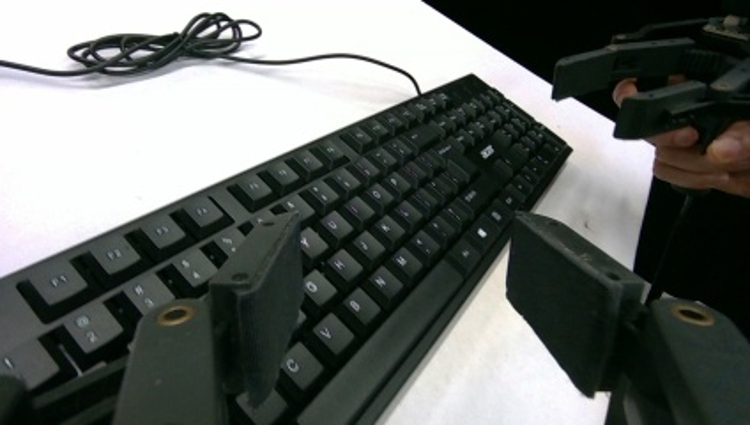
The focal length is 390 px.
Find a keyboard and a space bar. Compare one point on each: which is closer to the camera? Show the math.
Keyboard: at (404, 190), depth ≈ 23.2 cm
Space bar: at (336, 406), depth ≈ 14.2 cm
Compare the depths: 14.2 < 23.2
Answer: space bar
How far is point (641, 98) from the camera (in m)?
0.186
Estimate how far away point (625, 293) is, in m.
0.068
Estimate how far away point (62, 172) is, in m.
0.186
